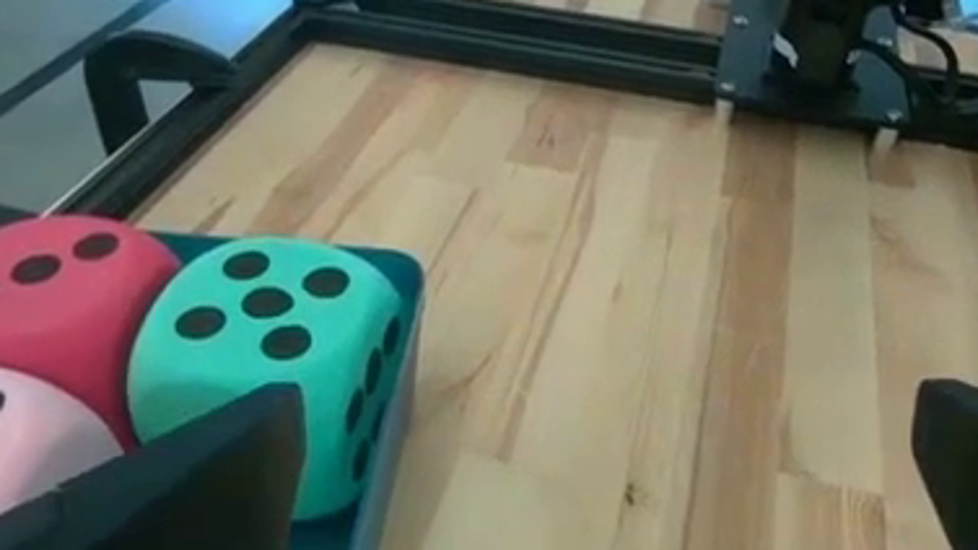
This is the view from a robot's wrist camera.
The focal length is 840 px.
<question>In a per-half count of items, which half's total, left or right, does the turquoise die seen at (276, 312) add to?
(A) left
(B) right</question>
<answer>(A) left</answer>
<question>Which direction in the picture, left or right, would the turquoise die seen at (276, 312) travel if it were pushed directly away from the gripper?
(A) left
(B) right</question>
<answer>(A) left</answer>
